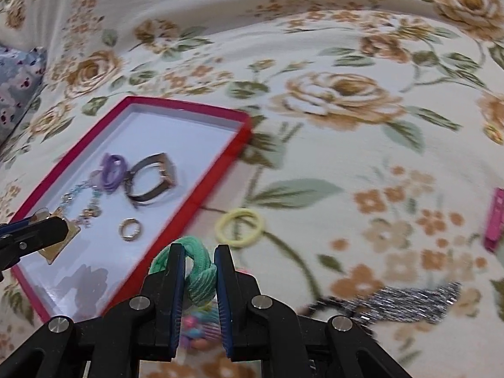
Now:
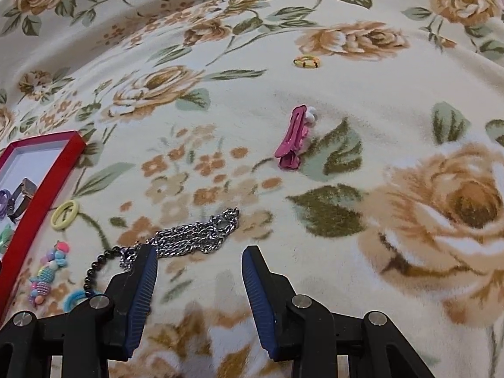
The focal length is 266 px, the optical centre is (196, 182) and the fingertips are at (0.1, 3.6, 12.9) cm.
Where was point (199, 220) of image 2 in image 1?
[427, 287]
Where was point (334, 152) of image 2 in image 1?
out of view
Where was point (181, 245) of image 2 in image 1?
[410, 311]
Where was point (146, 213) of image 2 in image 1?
[366, 261]
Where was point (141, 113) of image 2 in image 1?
[338, 123]
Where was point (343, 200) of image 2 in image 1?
out of view
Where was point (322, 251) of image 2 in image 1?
[502, 334]
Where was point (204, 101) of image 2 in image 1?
[418, 141]
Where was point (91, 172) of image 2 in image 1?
[273, 177]
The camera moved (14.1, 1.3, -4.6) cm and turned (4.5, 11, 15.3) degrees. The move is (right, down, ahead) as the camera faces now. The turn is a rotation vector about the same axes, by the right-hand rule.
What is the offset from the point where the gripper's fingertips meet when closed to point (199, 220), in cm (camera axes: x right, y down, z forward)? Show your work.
Match in image 1: (427, 287)
Lens distortion: too large to triangulate
Estimated depth ≈ 18.4 cm
Right of the camera = (x - centre x) · depth / focal length = (199 - 196) · 18.4 / 266 = 0.2 cm
Down from the camera = (y - centre y) · depth / focal length = (220 - 182) · 18.4 / 266 = 2.6 cm
Offset = (right, down, depth) - fingertips = (0.2, 2.6, 18.4) - (0.1, 3.6, 12.9) = (0.1, -1.0, 5.5) cm
If I closed now, would that point be between the fingertips? no
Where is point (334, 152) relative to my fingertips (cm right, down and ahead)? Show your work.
Match in image 1: out of view, so can't triangulate
Estimated depth ≈ 17.2 cm
Right of the camera ≈ 9.9 cm
Down from the camera ≈ -2.1 cm
Offset = (right, down, depth) - fingertips = (9.9, -2.1, 17.2) - (0.1, 3.6, 12.9) = (9.8, -5.7, 4.3) cm
If I closed now, would that point be between the fingertips? no
